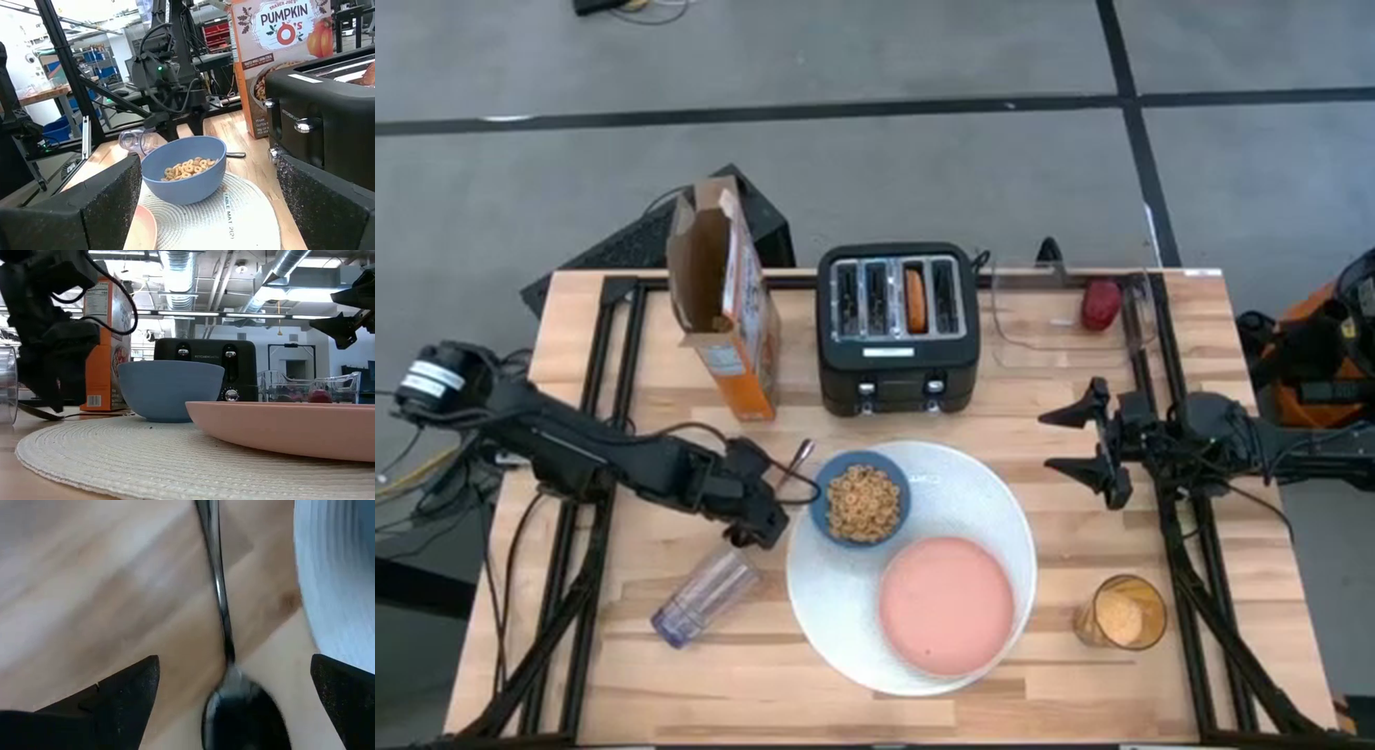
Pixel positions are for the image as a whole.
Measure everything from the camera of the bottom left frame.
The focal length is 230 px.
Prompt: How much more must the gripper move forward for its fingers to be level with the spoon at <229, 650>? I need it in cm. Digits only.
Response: 1.6

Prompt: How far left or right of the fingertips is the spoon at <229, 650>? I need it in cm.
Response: left by 0.2

